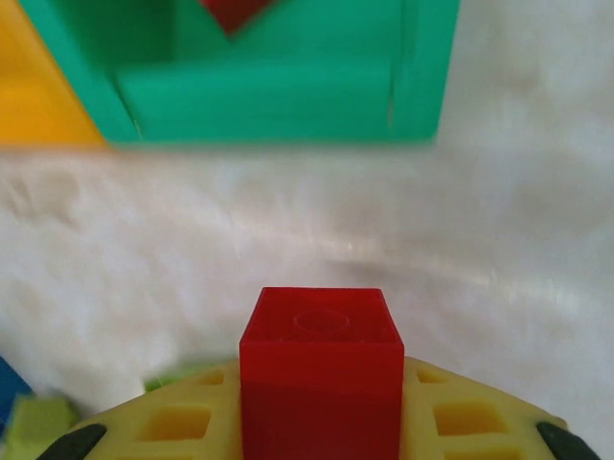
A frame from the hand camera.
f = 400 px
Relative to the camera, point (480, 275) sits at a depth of 15.5 centimetres.
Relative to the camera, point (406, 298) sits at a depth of 16.1 centimetres.
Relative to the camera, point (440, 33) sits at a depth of 10.4 centimetres.
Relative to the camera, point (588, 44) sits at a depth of 14.8 centimetres.
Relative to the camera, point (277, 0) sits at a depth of 16.6 centimetres.
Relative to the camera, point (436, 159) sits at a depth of 15.9 centimetres.
